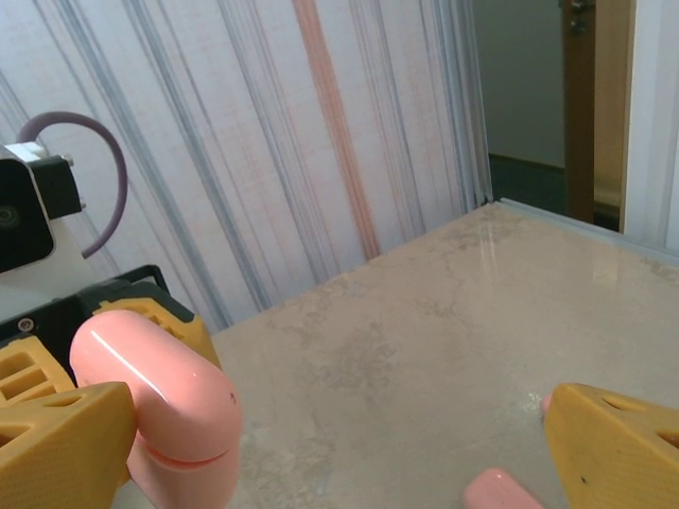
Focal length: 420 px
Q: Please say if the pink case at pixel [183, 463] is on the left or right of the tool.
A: left
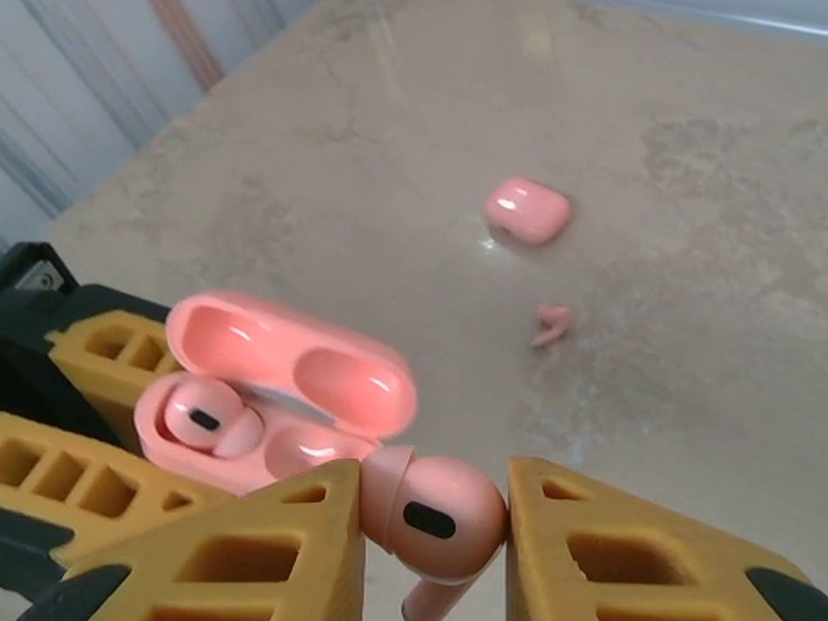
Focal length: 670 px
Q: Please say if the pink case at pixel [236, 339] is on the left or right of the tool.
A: left
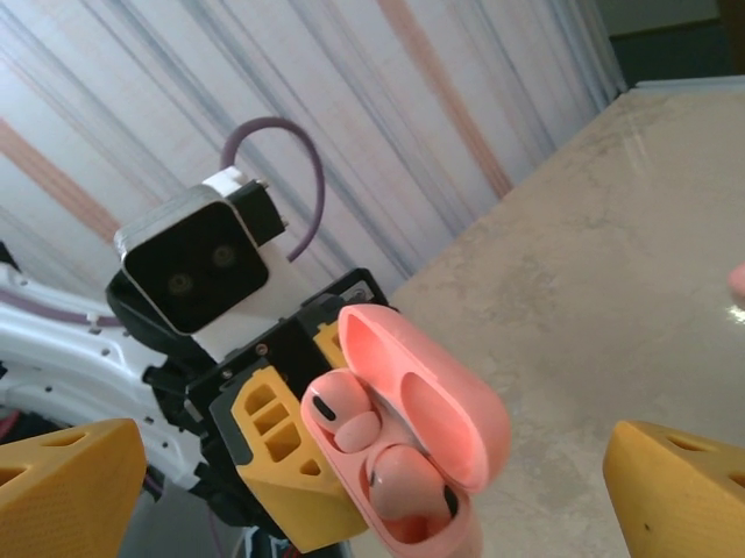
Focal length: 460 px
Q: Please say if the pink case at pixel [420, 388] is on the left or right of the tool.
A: right
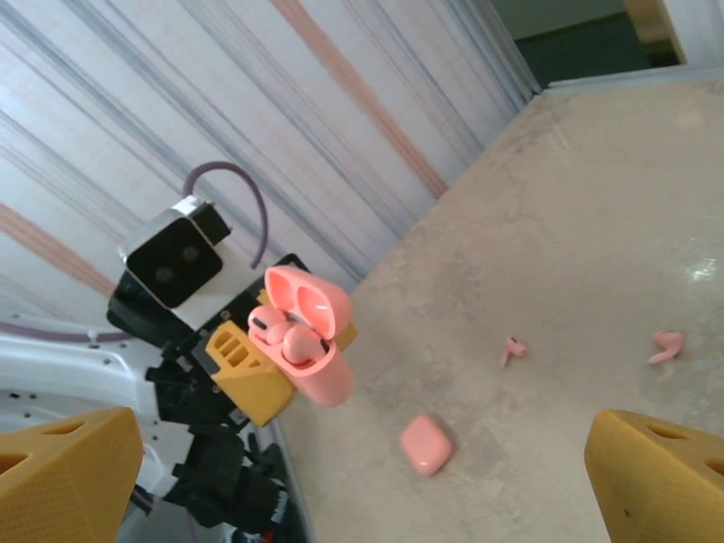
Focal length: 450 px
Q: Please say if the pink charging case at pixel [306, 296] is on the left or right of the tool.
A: left
